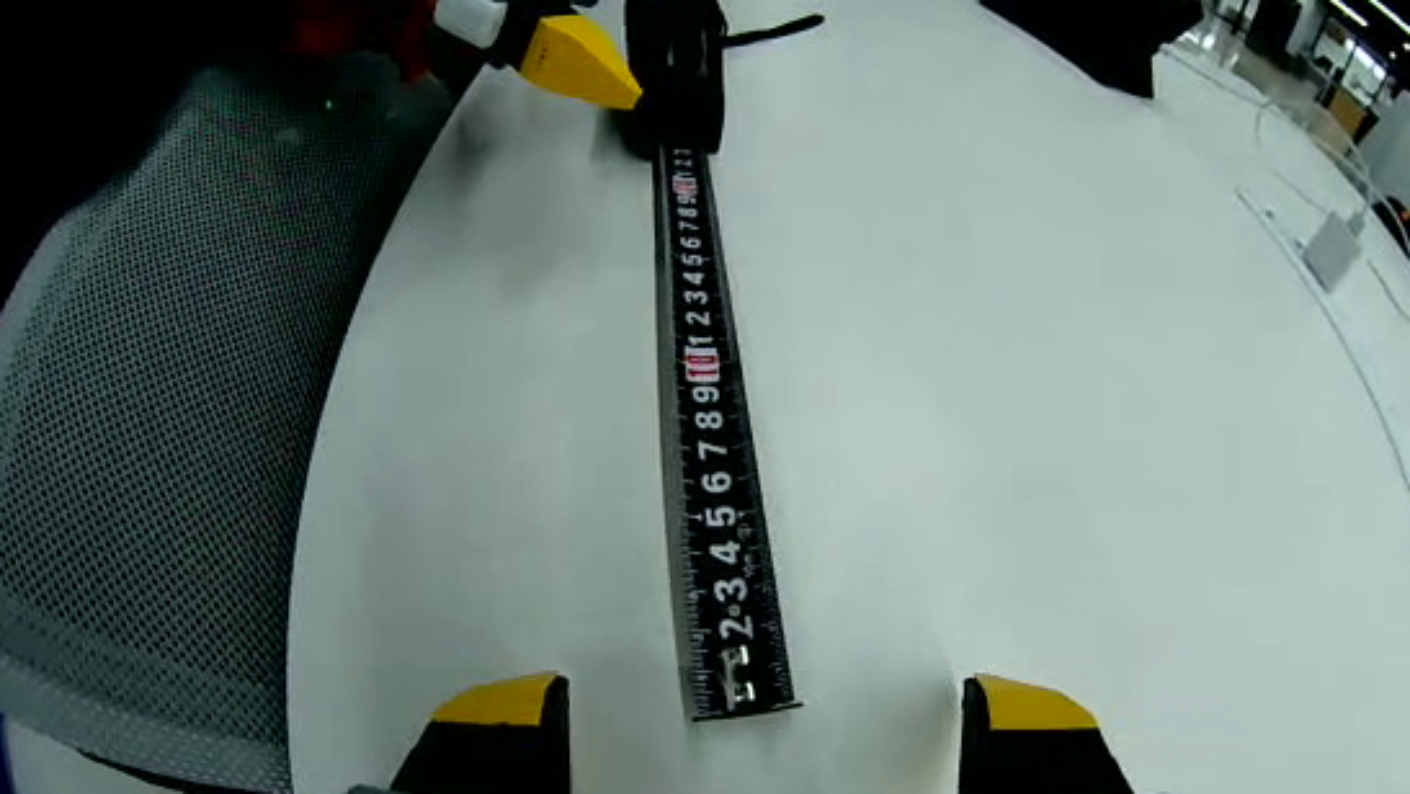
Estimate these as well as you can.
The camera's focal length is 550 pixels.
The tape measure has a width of 2.5 cm.
